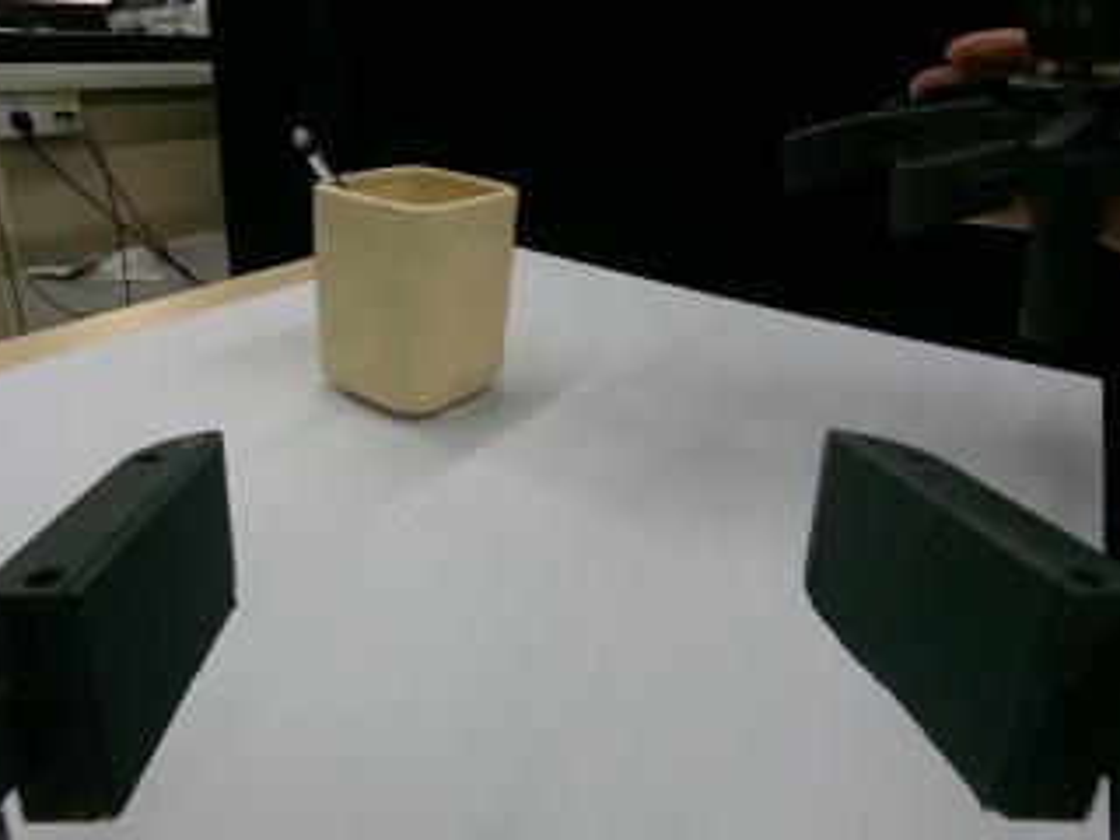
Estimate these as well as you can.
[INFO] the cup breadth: 3.9 in
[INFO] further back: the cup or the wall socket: the wall socket
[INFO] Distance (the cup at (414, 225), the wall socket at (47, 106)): 54.9 in
